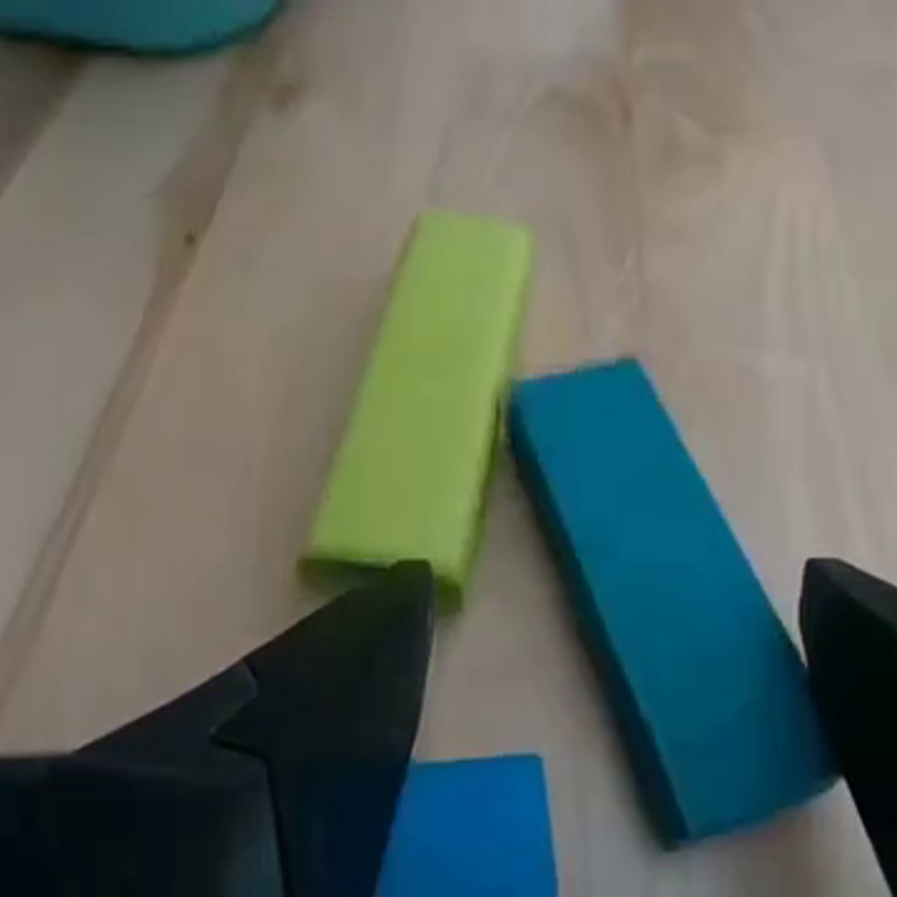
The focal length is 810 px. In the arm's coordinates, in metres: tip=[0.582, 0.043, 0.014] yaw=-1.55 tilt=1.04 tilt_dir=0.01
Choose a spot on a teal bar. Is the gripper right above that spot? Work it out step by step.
Teal bar: pixel (661, 599)
Going straight down, the gripper lands at: (615, 603)
Error right in the picture ≈ 0.006 m
Error up in the picture ≈ 0.000 m
Picture right, in the arm's axes = (cos(yaw), sin(yaw)) = (cos(-1.55), sin(-1.55)) = (0.021, -1.000)
Picture up, in the arm's axes = (-sin(yaw), cos(yaw)) = (1.000, 0.021)
Move = error right * picture right + error up * picture up = 0.006 * (0.021, -1.000) + 0.000 * (1.000, 0.021) = (0.000, -0.006) m
Target = tip + move = (0.582, 0.043) + (0.000, -0.006) = (0.582, 0.037) m
Length of the move = sqrt(0.000^2 + (-0.006)^2) = 0.006 m
Lined up (within 0.02 m)? 0.006 < 0.02, so yes
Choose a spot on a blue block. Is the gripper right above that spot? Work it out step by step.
Blue block: pixel (474, 823)
Going straight down, the gripper lands at: (615, 603)
Error right in the picture ≈ -0.019 m
Error up in the picture ≈ -0.030 m
Picture right, in the arm's axes = (cos(yaw), sin(yaw)) = (cos(-1.55), sin(-1.55)) = (0.021, -1.000)
Picture up, in the arm's axes = (-sin(yaw), cos(yaw)) = (1.000, 0.021)
Move = error right * picture right + error up * picture up = -0.019 * (0.021, -1.000) + (-0.030) * (1.000, 0.021) = (-0.030, 0.018) m
Target = tip + move = (0.582, 0.043) + (-0.030, 0.018) = (0.552, 0.061) m
Length of the move = sqrt((-0.030)^2 + 0.018^2) = 0.035 m
Lined up (within 0.02 m)? 0.035 >= 0.02, so no
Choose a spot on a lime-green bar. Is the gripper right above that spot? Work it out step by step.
Lime-green bar: pixel (424, 412)
Going straight down, the gripper lands at: (615, 603)
Error right in the picture ≈ -0.029 m
Error up in the picture ≈ 0.032 m
Picture right, in the arm's axes = (cos(yaw), sin(yaw)) = (cos(-1.55), sin(-1.55)) = (0.021, -1.000)
Picture up, in the arm's axes = (-sin(yaw), cos(yaw)) = (1.000, 0.021)
Move = error right * picture right + error up * picture up = -0.029 * (0.021, -1.000) + 0.032 * (1.000, 0.021) = (0.031, 0.030) m
Target = tip + move = (0.582, 0.043) + (0.031, 0.030) = (0.613, 0.073) m
Length of the move = sqrt(0.031^2 + 0.030^2) = 0.043 m
Lined up (within 0.02 m)? 0.043 >= 0.02, so no
